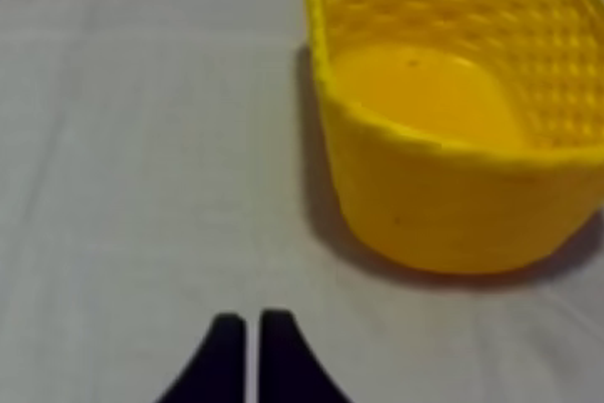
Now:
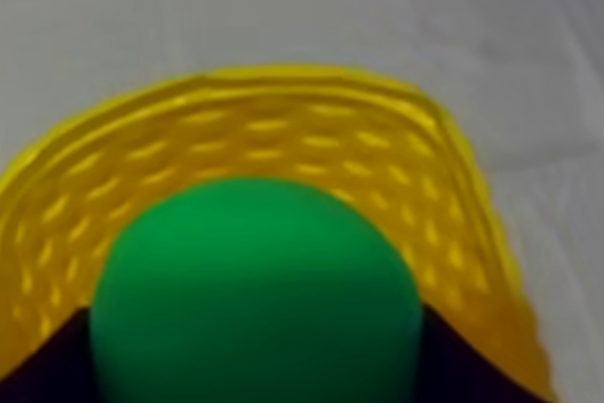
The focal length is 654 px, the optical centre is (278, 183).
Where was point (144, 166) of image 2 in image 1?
out of view
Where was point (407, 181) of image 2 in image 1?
[542, 16]
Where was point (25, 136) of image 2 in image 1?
out of view
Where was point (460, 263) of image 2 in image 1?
[578, 45]
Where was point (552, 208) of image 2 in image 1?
out of view
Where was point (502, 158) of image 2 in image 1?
hidden
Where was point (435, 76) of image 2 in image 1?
hidden
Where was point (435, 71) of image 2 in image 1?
hidden
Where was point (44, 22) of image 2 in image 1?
out of view
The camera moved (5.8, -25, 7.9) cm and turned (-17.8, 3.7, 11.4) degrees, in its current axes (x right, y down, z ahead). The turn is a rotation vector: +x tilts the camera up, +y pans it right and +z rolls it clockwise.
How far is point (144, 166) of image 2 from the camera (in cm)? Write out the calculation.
Same point in image 1: out of view, so can't triangulate
Depth by eye ≈ 25.6 cm
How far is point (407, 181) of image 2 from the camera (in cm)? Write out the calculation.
Same point in image 1: (542, 16)
Lens distortion: too large to triangulate
Depth by eye ≈ 26.0 cm
